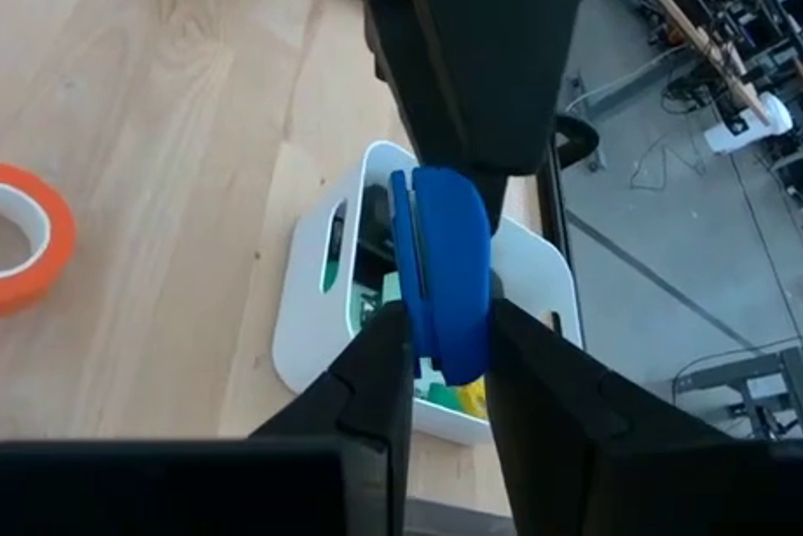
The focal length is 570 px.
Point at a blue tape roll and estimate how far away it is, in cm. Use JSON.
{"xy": [447, 278], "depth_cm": 10.1}
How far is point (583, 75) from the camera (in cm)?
340.6
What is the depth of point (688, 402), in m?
2.670
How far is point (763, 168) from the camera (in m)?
5.359
